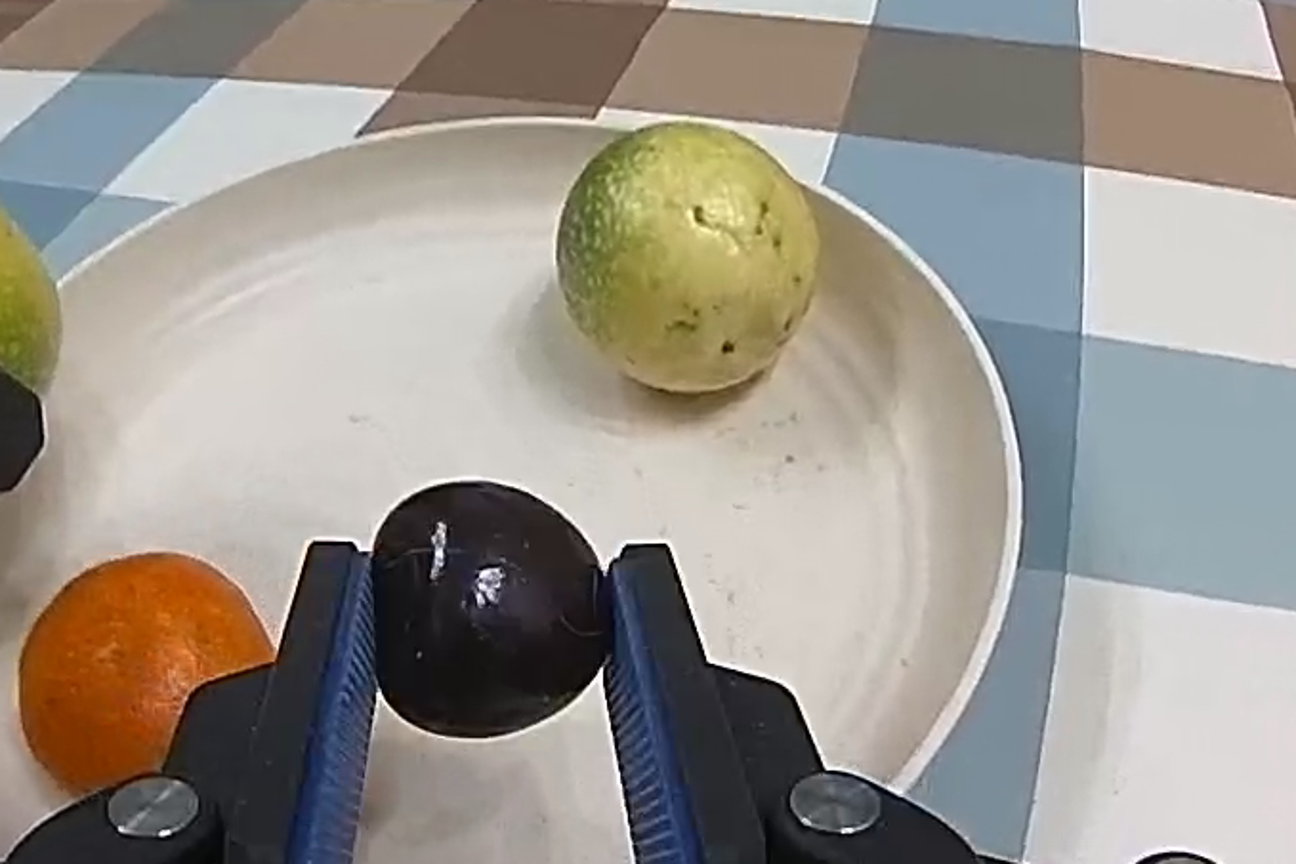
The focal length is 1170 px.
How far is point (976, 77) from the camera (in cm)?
30.6
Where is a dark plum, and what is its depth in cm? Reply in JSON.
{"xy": [493, 636], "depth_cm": 11.1}
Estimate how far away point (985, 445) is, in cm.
17.5
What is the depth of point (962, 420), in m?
0.186
